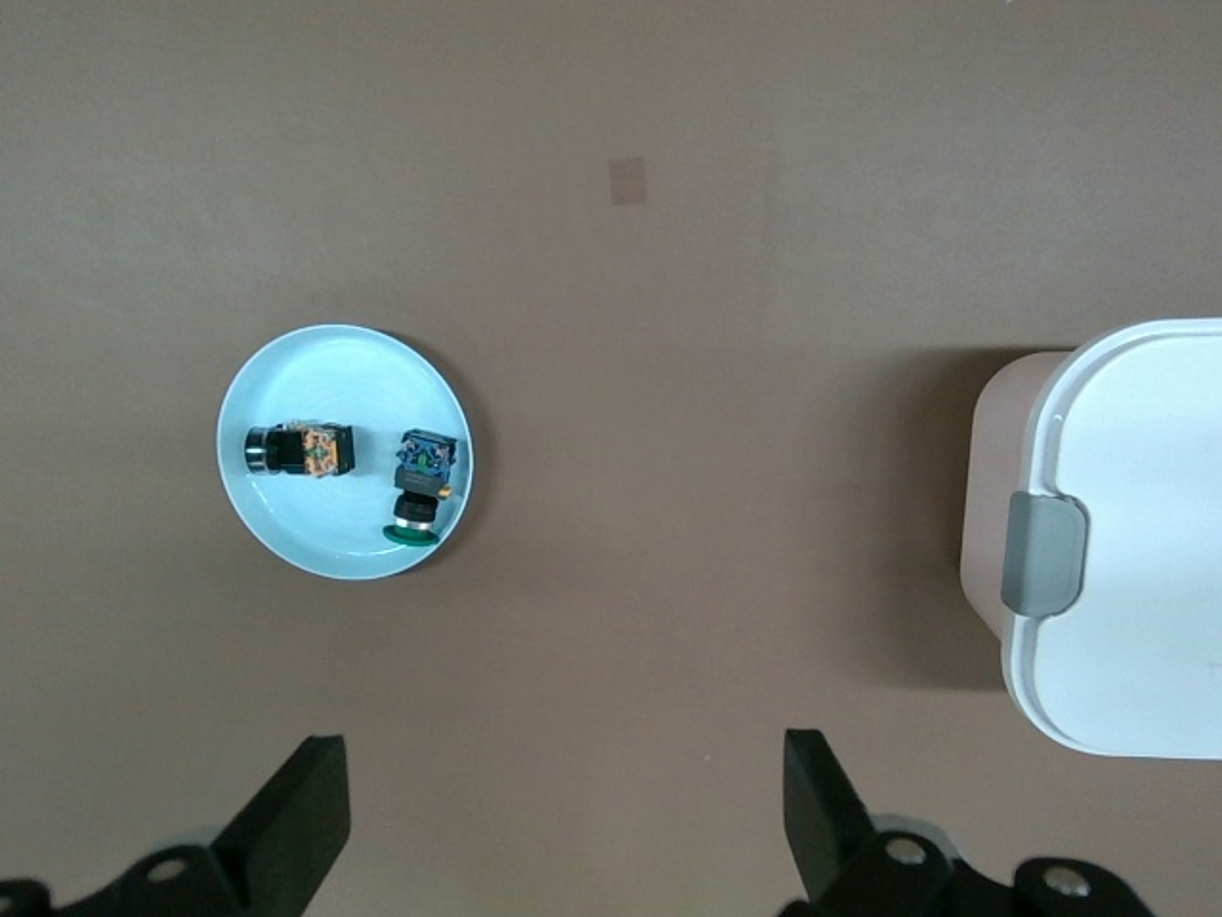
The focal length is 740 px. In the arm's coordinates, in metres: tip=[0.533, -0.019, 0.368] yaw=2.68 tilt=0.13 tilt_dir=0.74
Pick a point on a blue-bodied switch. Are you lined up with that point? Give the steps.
Blue-bodied switch: pixel (422, 488)
Spot straight below the gripper: (628, 443)
Offset right in the image ~ -0.141 m
Offset up in the image ~ -0.024 m
Image right, in the arm's axes = (cos(yaw), sin(yaw)) = (cos(2.68), sin(2.68)) = (-0.895, 0.445)
Image up, in the arm's axes = (-sin(yaw), cos(yaw)) = (-0.445, -0.895)
Move = offset right * image right + offset up * image up = -0.141 * (-0.895, 0.445) + (-0.024) * (-0.445, -0.895) = (0.137, -0.041) m
Goal = tip + move = (0.533, -0.019) + (0.137, -0.041) = (0.670, -0.060) m
Distance to move = sqrt(0.137**2 + (-0.041)**2) = 0.143 m
Lined up (within 0.02 m)? 0.143 >= 0.02, so no
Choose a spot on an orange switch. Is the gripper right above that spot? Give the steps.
Orange switch: pixel (296, 449)
Spot straight below the gripper: (628, 443)
Offset right in the image ~ -0.228 m
Offset up in the image ~ 0.003 m
Image right, in the arm's axes = (cos(yaw), sin(yaw)) = (cos(2.68), sin(2.68)) = (-0.895, 0.445)
Image up, in the arm's axes = (-sin(yaw), cos(yaw)) = (-0.445, -0.895)
Move = offset right * image right + offset up * image up = -0.228 * (-0.895, 0.445) + 0.003 * (-0.445, -0.895) = (0.203, -0.104) m
Goal = tip + move = (0.533, -0.019) + (0.203, -0.104) = (0.736, -0.123) m
Distance to move = sqrt(0.203**2 + (-0.104)**2) = 0.228 m
Lined up (within 0.02 m)? 0.228 >= 0.02, so no
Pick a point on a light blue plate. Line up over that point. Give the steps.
Light blue plate: pixel (270, 537)
Spot straight below the gripper: (628, 443)
Offset right in the image ~ -0.262 m
Offset up in the image ~ -0.066 m
Image right, in the arm's axes = (cos(yaw), sin(yaw)) = (cos(2.68), sin(2.68)) = (-0.895, 0.445)
Image up, in the arm's axes = (-sin(yaw), cos(yaw)) = (-0.445, -0.895)
Move = offset right * image right + offset up * image up = -0.262 * (-0.895, 0.445) + (-0.066) * (-0.445, -0.895) = (0.264, -0.058) m
Goal = tip + move = (0.533, -0.019) + (0.264, -0.058) = (0.797, -0.077) m
Distance to move = sqrt(0.264**2 + (-0.058)**2) = 0.270 m
Lined up to begin with (within 0.02 m)? 0.270 >= 0.02, so no
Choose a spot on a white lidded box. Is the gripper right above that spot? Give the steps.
White lidded box: pixel (1146, 537)
Spot straight below the gripper: (628, 443)
Offset right in the image ~ 0.268 m
Offset up in the image ~ -0.023 m
Image right, in the arm's axes = (cos(yaw), sin(yaw)) = (cos(2.68), sin(2.68)) = (-0.895, 0.445)
Image up, in the arm's axes = (-sin(yaw), cos(yaw)) = (-0.445, -0.895)
Move = offset right * image right + offset up * image up = 0.268 * (-0.895, 0.445) + (-0.023) * (-0.445, -0.895) = (-0.230, 0.140) m
Goal = tip + move = (0.533, -0.019) + (-0.230, 0.140) = (0.303, 0.121) m
Distance to move = sqrt((-0.230)**2 + 0.140**2) = 0.269 m
Lined up (within 0.02 m)? 0.269 >= 0.02, so no
